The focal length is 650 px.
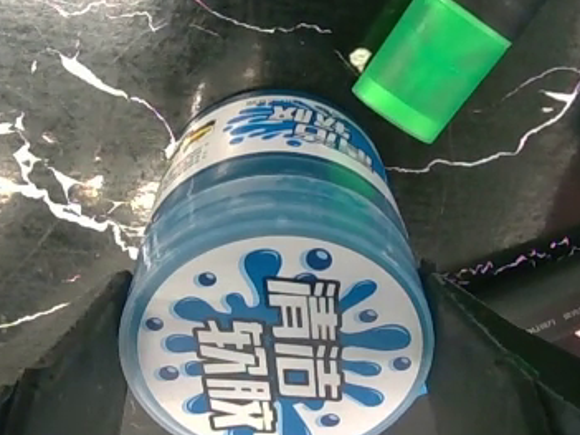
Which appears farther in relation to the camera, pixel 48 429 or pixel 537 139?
pixel 537 139

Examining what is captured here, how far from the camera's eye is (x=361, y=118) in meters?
0.18

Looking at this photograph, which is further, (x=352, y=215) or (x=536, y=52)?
(x=536, y=52)

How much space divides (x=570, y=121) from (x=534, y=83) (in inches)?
0.67

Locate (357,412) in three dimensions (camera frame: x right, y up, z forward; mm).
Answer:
(15, -42, 141)

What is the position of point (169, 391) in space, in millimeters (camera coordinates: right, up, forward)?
(-26, -37, 137)

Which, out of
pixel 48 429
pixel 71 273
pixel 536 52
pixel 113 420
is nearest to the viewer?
pixel 48 429

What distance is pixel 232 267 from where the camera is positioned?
12.3 cm

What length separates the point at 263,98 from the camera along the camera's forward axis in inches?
6.65

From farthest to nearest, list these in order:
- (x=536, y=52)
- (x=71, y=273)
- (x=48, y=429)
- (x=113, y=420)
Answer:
(x=71, y=273) > (x=536, y=52) > (x=113, y=420) > (x=48, y=429)

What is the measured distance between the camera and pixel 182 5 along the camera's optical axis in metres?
0.16

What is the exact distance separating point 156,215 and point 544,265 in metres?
0.13

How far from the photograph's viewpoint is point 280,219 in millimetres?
122

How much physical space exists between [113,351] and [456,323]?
0.06 meters

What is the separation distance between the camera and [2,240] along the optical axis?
19.8cm

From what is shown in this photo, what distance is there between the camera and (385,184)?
15.9 centimetres

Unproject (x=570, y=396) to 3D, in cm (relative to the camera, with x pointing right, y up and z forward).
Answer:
(3.4, -2.2, 7.9)

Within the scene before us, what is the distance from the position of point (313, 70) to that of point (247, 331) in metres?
0.08

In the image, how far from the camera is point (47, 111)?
0.583ft

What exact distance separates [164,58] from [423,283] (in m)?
0.09

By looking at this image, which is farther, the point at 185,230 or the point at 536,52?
the point at 536,52

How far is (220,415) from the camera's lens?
0.464 ft

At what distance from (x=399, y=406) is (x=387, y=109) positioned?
0.234 ft
